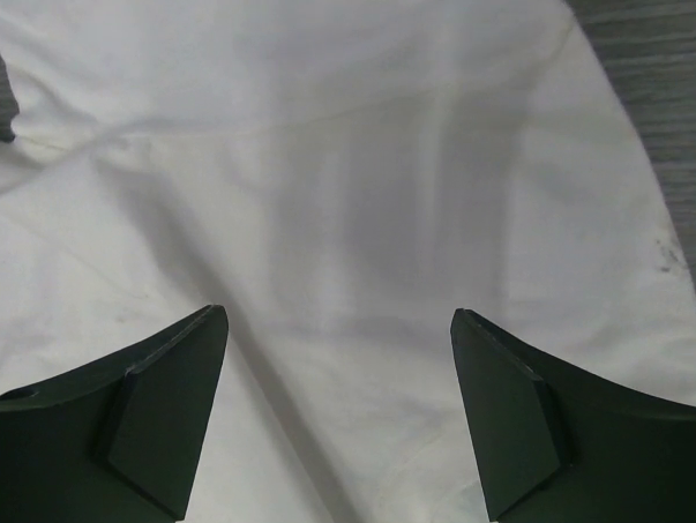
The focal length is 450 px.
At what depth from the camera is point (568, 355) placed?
171 mm

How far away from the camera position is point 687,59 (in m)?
0.141

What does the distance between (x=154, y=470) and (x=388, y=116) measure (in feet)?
0.441

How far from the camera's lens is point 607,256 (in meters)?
0.160

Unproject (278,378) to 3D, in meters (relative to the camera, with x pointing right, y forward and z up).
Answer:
(-0.032, 0.206, -0.053)

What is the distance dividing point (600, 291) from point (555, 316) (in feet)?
0.059

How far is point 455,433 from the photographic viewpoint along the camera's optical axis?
19.0cm

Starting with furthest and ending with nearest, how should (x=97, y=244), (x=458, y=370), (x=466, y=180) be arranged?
1. (x=97, y=244)
2. (x=466, y=180)
3. (x=458, y=370)

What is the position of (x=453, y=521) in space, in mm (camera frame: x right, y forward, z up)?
(47, 201, -116)

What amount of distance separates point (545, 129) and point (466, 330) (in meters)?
0.077

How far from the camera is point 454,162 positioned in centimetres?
16.5

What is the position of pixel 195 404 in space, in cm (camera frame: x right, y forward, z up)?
(-4.1, 12.0, -3.8)

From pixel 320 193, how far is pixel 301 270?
0.034 metres

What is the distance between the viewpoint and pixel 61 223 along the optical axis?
0.217 metres

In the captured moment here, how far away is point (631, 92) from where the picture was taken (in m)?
0.146

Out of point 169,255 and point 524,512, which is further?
point 169,255

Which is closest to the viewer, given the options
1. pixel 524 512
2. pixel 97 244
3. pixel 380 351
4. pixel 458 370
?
pixel 524 512

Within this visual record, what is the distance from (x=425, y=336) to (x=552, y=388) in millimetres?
103

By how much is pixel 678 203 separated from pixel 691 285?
29mm

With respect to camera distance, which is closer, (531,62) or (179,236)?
(531,62)

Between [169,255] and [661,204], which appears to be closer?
[661,204]

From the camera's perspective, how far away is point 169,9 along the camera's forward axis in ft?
0.587

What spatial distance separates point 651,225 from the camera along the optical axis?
0.505ft
